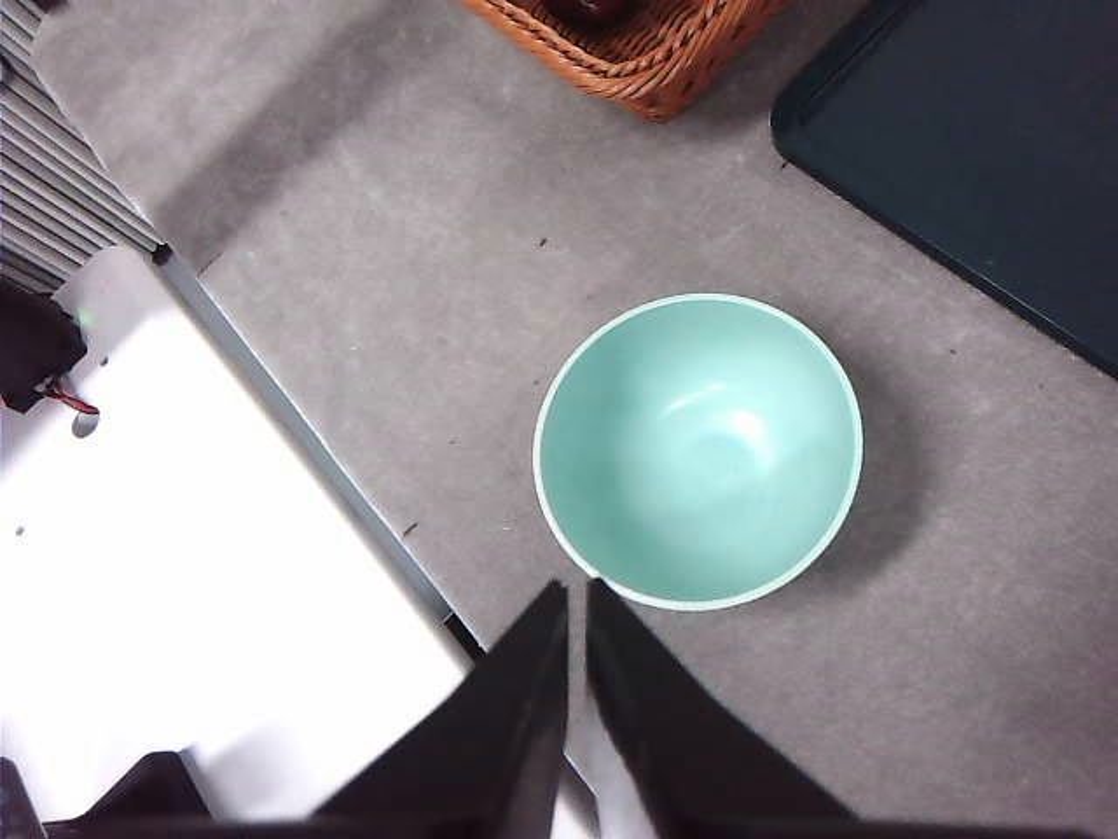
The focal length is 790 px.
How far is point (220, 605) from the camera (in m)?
0.39
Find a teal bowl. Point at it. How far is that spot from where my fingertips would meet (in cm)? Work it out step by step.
Where the fingertips would meet: pixel (579, 606), depth ≈ 12.3 cm
Teal bowl: pixel (699, 448), depth ≈ 33.8 cm
Forward = object depth - fingertip depth = 33.8 - 12.3 = 21.5 cm
Right of the fingertips ≈ 5.3 cm
Down from the fingertips ≈ -1.6 cm
Distance = √(forward² + right² + down²) = √(21.5² + 5.3² + (-1.6)²) = 22.2 cm
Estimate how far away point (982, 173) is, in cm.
33.9
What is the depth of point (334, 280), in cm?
43.6
